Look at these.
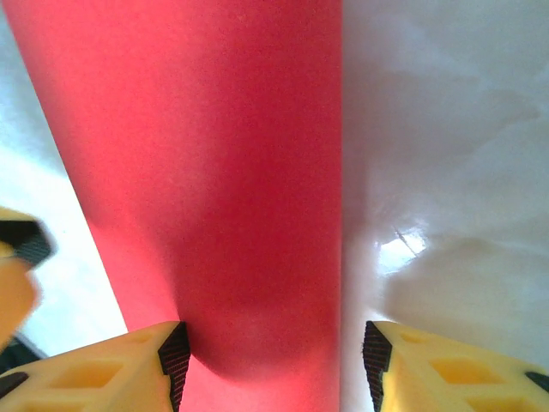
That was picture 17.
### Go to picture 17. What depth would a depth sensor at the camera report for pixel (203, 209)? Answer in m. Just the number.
0.078

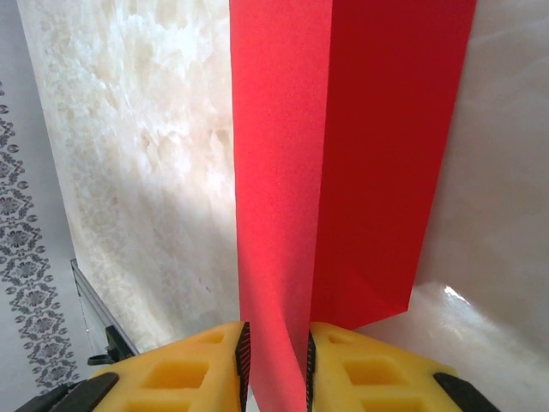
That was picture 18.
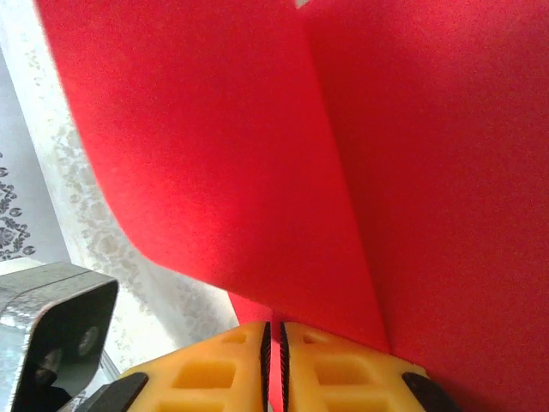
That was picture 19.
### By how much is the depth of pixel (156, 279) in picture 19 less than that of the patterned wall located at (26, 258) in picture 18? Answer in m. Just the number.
0.390

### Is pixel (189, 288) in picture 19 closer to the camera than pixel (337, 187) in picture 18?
No

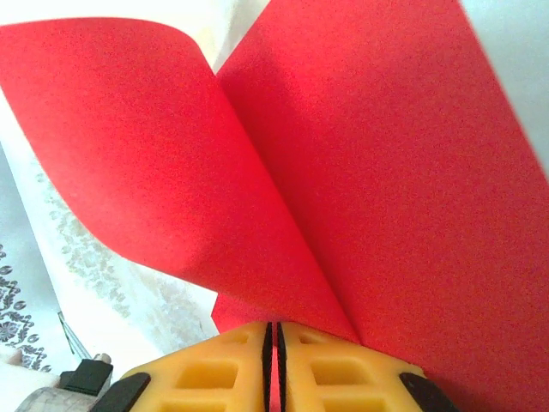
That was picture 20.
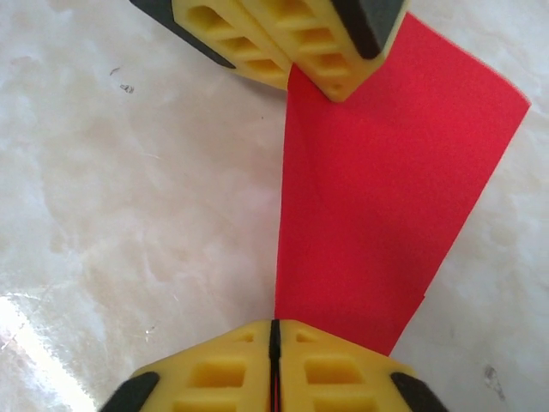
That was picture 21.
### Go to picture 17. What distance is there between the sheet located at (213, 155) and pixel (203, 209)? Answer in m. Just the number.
0.013

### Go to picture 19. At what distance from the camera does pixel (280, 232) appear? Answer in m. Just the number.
0.077

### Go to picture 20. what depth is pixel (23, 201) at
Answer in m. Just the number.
0.427

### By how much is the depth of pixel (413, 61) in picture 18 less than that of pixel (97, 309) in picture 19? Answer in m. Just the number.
0.049

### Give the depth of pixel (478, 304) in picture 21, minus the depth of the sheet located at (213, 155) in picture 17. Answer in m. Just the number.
0.057

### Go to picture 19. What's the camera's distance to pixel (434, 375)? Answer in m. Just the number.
0.063

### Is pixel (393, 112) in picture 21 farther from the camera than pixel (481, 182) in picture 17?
Yes

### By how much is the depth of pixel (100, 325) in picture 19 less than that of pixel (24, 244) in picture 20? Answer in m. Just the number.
0.357

